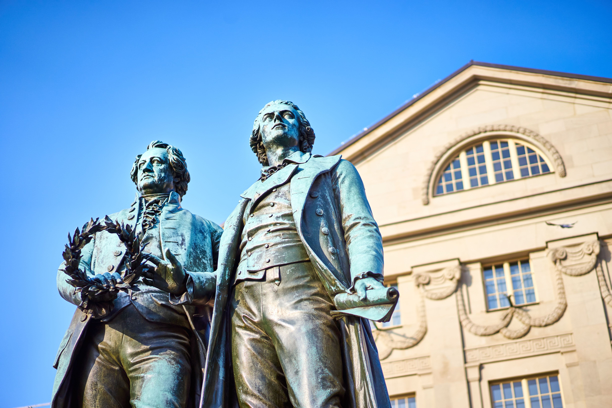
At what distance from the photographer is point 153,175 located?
6691 millimetres

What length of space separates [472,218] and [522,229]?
1.58m

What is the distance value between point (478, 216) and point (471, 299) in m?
2.77

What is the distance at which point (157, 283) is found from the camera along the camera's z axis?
5.50 metres

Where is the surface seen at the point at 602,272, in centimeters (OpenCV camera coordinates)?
(878, 201, 2561)

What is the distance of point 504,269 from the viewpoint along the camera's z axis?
89.1 ft

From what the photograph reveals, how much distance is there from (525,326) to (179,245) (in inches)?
825

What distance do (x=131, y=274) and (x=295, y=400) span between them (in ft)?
4.23

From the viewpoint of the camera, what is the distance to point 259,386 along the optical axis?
5.12 meters

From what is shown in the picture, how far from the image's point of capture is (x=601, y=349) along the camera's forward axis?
80.3 ft

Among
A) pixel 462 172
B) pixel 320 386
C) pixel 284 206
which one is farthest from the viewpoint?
pixel 462 172

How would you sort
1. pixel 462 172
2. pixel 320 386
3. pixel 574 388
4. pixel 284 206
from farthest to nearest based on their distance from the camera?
pixel 462 172 > pixel 574 388 > pixel 284 206 > pixel 320 386

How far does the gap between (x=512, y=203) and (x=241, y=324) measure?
2316 centimetres

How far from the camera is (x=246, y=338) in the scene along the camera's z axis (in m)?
5.29

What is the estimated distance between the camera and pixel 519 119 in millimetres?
28734

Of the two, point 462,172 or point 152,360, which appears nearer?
point 152,360

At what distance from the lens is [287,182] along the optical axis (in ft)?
19.4

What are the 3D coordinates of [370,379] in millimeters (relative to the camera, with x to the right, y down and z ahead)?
(365, 994, 4918)

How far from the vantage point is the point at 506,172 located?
93.1ft

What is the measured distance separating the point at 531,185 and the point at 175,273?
934 inches

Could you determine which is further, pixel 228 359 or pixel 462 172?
pixel 462 172

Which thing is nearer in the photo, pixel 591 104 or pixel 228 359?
pixel 228 359

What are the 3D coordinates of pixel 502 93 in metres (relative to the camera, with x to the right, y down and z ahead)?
(6.74, -3.80, 29.77)
